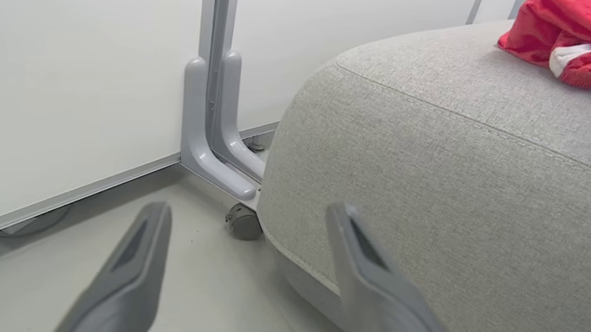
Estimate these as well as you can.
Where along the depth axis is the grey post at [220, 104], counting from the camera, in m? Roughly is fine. 0.72m
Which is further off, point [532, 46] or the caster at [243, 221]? the caster at [243, 221]
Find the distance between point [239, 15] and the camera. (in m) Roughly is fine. 0.67m
